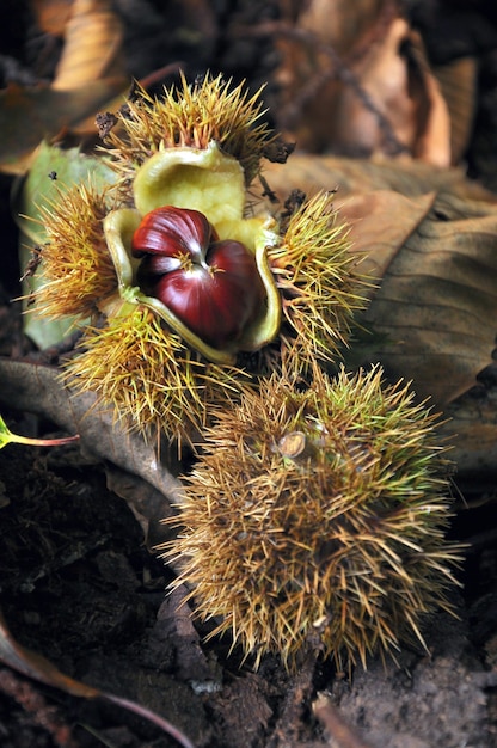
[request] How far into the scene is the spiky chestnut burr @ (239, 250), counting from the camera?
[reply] 0.303 m.
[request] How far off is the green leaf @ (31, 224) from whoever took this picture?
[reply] 0.348 m.
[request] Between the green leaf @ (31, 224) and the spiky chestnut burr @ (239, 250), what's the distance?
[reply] 0.074 m.
